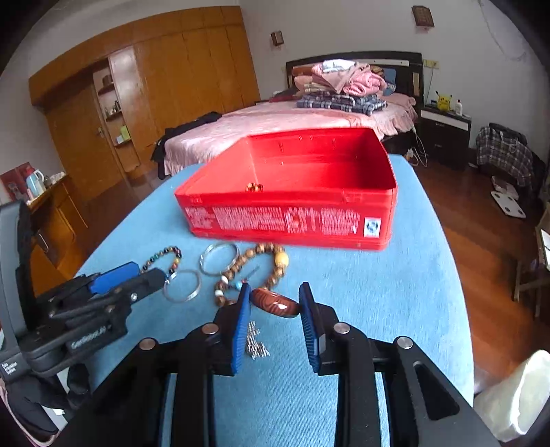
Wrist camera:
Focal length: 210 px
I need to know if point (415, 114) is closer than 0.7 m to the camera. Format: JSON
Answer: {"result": false}
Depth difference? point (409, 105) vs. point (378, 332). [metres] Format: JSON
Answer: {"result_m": 1.340}
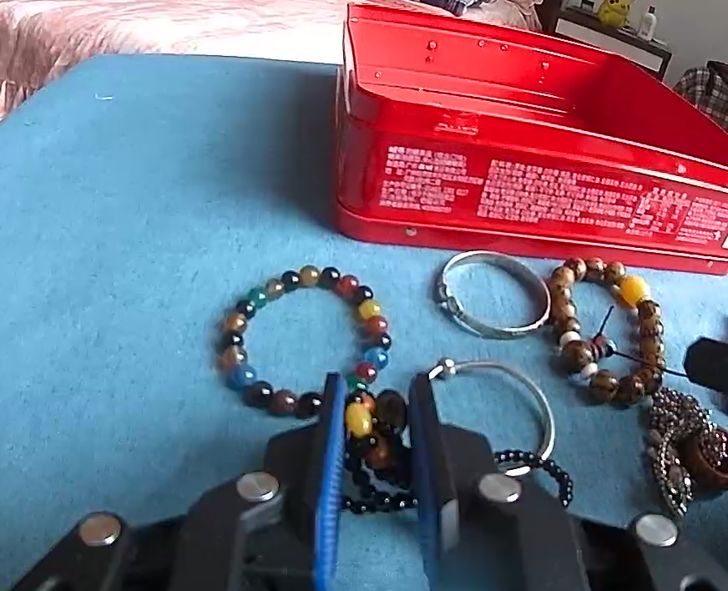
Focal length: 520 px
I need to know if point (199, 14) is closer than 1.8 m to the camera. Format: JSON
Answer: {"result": true}
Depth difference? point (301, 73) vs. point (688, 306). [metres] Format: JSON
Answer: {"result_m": 0.177}
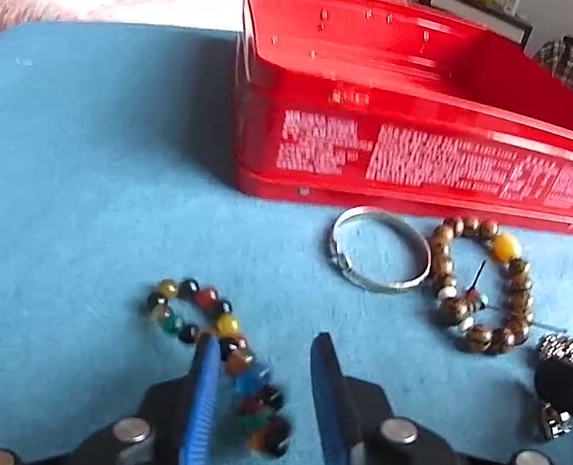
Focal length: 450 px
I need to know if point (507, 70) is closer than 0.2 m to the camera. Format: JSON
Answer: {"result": false}
